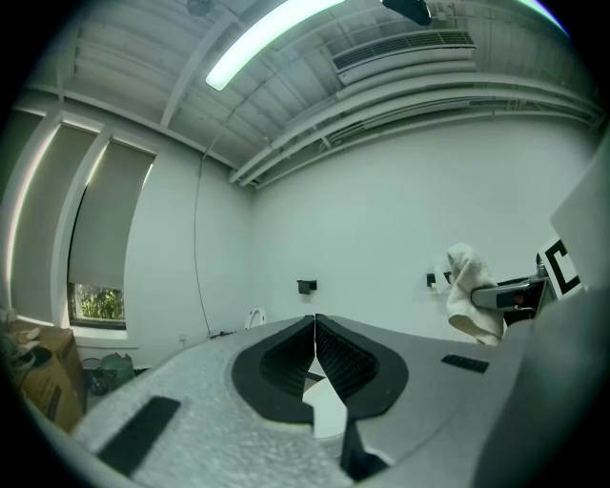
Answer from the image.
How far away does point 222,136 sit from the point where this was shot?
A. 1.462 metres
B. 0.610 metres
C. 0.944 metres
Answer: A
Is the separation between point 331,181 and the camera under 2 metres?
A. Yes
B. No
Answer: A
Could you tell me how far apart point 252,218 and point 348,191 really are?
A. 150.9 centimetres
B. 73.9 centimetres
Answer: A
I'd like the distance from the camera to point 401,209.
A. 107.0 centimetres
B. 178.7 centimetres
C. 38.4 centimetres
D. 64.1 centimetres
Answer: A
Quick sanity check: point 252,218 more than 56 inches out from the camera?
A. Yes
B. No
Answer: A
